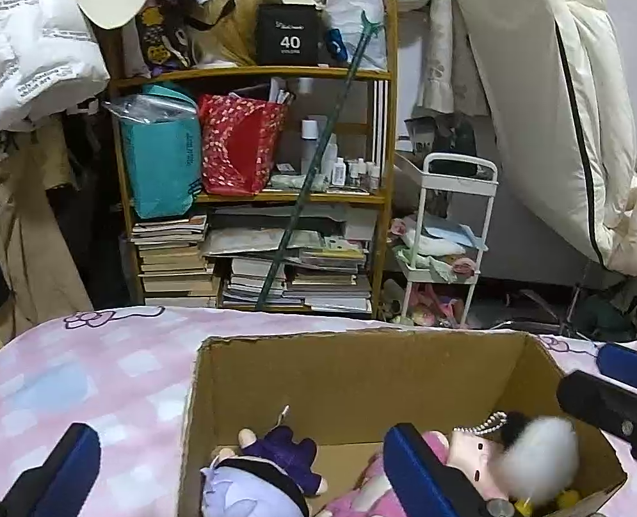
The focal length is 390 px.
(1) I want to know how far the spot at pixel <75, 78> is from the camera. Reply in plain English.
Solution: Relative to the camera, the spot at pixel <75, 78> sits at a depth of 53.9 cm.
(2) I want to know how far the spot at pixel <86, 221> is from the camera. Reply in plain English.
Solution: Relative to the camera, the spot at pixel <86, 221> sits at a depth of 94.8 cm.
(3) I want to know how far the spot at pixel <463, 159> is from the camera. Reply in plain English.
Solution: Relative to the camera, the spot at pixel <463, 159> sits at a depth of 82.0 cm.
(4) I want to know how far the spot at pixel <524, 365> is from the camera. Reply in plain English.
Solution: Relative to the camera, the spot at pixel <524, 365> sits at a depth of 26.7 cm.
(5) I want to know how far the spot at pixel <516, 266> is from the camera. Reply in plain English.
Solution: Relative to the camera, the spot at pixel <516, 266> sits at a depth of 142.1 cm.
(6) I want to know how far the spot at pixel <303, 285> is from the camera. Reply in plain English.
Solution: Relative to the camera, the spot at pixel <303, 285> sits at a depth of 111.8 cm.
